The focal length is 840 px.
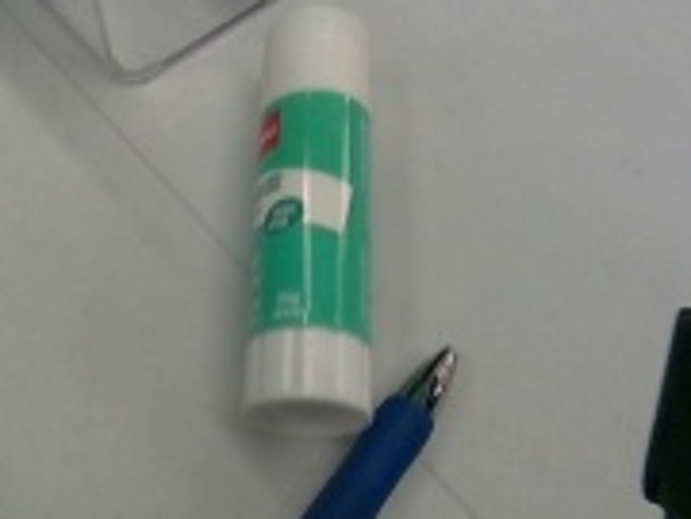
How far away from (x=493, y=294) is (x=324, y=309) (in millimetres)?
49

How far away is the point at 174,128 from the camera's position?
210 mm

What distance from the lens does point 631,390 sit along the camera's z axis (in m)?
0.187

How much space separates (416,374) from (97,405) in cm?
6.8

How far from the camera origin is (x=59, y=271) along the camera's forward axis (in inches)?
7.41

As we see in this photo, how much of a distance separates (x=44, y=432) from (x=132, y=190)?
6.4cm

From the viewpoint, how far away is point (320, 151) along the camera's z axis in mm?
179

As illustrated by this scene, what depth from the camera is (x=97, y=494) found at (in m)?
0.165

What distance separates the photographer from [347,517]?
0.519ft

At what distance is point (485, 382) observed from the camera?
0.185m

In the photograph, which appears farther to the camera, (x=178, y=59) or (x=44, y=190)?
(x=178, y=59)

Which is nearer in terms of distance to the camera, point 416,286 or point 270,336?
point 270,336

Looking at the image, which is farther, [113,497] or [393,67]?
[393,67]

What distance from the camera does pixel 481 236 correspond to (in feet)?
0.664

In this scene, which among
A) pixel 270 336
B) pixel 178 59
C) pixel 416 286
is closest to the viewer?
pixel 270 336

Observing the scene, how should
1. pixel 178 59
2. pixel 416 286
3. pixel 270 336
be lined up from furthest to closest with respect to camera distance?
pixel 178 59
pixel 416 286
pixel 270 336

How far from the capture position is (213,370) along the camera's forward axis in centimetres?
18.0

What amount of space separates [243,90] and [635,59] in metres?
0.099

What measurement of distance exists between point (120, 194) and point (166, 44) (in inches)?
1.92

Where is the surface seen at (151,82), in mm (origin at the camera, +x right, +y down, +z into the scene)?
(-51, -47, 217)

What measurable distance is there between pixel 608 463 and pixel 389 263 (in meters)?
0.061

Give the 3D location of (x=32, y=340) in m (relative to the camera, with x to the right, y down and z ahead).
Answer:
(-0.071, 0.018, 0.179)

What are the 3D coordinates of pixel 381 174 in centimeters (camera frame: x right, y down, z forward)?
(0.8, -2.0, 20.8)
